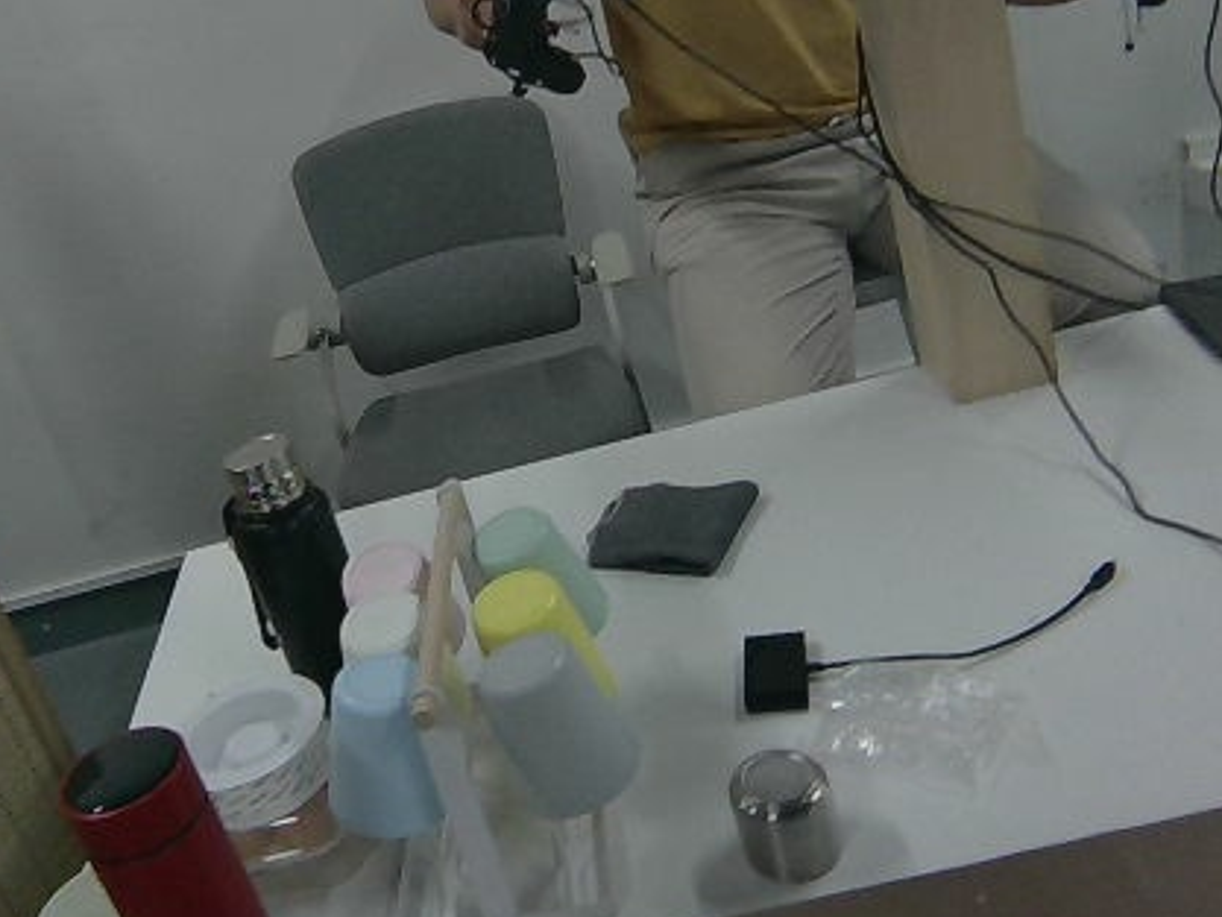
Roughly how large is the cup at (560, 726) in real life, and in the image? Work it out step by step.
Actual size ~ 10.5 cm
Edges: (510, 642), (606, 803)
Apparent size = sqrt((606 - 510)**2 + (803 - 642)**2) = 187 px
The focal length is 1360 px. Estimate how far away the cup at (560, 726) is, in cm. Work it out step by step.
Depth = focal length * actual size / apparent size = 1360 * 10.5 / 187 = 76.4 cm
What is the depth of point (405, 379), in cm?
256.6
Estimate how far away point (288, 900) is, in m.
0.876
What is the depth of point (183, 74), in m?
2.410
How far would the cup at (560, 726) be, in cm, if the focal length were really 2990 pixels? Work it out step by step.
Depth = focal length * actual size / apparent size = 2990 * 10.5 / 187 = 167.9 cm
